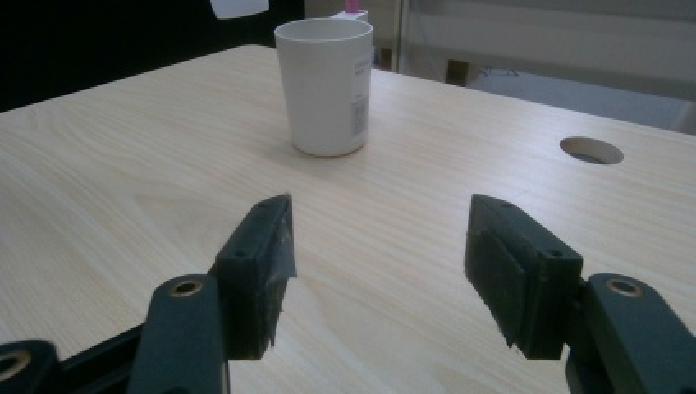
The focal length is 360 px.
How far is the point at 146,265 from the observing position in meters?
0.213

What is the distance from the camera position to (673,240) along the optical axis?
0.219m

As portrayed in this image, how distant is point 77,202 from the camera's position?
0.263m

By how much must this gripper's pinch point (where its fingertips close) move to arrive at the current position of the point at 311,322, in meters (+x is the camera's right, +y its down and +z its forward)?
(-0.027, 0.057, 0.067)

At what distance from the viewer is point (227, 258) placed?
69 mm

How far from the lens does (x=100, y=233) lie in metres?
0.236

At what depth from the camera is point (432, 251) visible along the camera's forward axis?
21.6 cm

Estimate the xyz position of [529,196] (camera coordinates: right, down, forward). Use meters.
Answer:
(0.133, -0.001, 0.259)

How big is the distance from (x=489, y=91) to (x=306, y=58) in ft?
7.086

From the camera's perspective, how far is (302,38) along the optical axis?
0.299 metres

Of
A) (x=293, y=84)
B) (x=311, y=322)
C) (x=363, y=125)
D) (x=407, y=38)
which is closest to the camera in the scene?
(x=311, y=322)

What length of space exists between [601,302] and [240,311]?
66 mm

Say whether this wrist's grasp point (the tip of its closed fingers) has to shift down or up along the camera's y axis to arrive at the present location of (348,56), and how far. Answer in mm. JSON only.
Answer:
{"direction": "up", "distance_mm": 107}

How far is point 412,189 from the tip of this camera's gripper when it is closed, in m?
0.161

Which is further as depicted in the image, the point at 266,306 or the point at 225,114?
the point at 225,114

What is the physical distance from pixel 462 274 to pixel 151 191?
23.2 cm

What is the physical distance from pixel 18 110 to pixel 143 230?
305mm

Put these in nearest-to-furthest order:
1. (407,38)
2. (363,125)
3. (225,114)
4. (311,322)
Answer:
1. (311,322)
2. (363,125)
3. (225,114)
4. (407,38)

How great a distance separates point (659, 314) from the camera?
58 millimetres

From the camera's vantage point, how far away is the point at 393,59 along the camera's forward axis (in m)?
1.629

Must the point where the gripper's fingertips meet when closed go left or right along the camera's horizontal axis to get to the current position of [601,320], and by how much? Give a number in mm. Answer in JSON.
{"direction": "right", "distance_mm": 34}

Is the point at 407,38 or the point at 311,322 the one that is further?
the point at 407,38

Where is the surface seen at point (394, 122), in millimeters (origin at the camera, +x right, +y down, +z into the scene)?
(48, -76, 362)

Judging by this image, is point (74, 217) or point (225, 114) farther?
point (225, 114)

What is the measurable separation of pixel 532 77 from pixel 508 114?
89.42 inches

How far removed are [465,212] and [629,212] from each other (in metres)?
0.112

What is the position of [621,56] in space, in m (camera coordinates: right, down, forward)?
(0.955, -0.490, 1.235)
